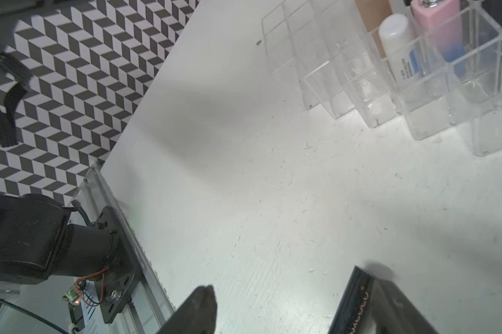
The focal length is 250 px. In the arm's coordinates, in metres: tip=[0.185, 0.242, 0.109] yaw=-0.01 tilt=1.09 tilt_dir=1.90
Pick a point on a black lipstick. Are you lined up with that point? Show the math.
Black lipstick: pixel (347, 318)
Where the gripper would land, going straight down: (366, 300)
Gap right in the image ≈ -0.012 m
Gap up in the image ≈ -0.010 m
Image right, in the arm's axes = (cos(yaw), sin(yaw)) = (cos(-0.01), sin(-0.01)) = (1.000, -0.010)
Image up, in the arm's axes = (-sin(yaw), cos(yaw)) = (0.010, 1.000)
Move = gap right · image right + gap up · image up = -0.012 · (1.000, -0.010) + (-0.010) · (0.010, 1.000) = (-0.012, -0.010) m
Goal = tip + move = (0.185, 0.242) + (-0.012, -0.010) = (0.173, 0.232) m
Length of the move = √((-0.012)² + (-0.010)²) = 0.016 m
Lined up (within 0.02 m)? 0.016 < 0.02, so yes
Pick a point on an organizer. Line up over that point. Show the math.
Organizer: pixel (422, 114)
Where the gripper would land, going straight down: (366, 300)
Gap right in the image ≈ 0.061 m
Gap up in the image ≈ 0.116 m
Image right, in the arm's axes = (cos(yaw), sin(yaw)) = (cos(-0.01), sin(-0.01)) = (1.000, -0.010)
Image up, in the arm's axes = (-sin(yaw), cos(yaw)) = (0.010, 1.000)
Move = gap right · image right + gap up · image up = 0.061 · (1.000, -0.010) + 0.116 · (0.010, 1.000) = (0.062, 0.115) m
Goal = tip + move = (0.185, 0.242) + (0.062, 0.115) = (0.247, 0.357) m
Length of the move = √(0.062² + 0.115²) = 0.131 m
Lined up before moving (within 0.02 m)? 0.131 ≥ 0.02, so no
